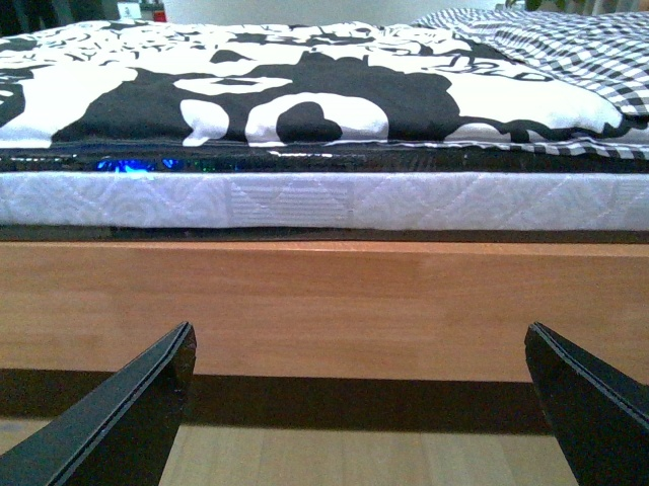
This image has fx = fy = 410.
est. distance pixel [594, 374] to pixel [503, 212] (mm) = 286
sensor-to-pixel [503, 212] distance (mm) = 340
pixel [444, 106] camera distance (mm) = 342
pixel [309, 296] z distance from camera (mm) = 358
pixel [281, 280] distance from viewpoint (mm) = 351
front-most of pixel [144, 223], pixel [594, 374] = pixel [594, 374]
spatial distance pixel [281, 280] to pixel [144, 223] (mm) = 127
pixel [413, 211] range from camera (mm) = 340
